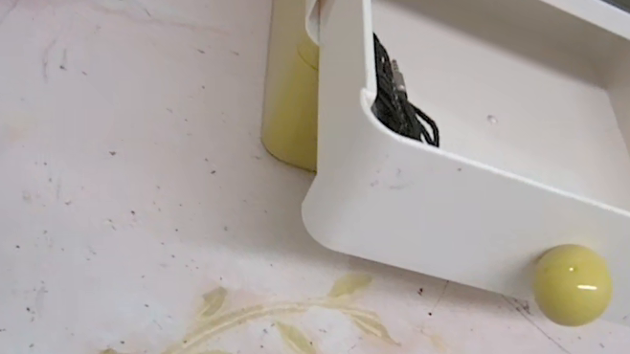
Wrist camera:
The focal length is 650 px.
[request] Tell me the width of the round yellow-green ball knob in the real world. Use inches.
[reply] 1.1 inches
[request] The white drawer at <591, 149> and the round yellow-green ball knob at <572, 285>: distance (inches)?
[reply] 5.6 inches
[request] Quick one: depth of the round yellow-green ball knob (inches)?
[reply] 9.2 inches
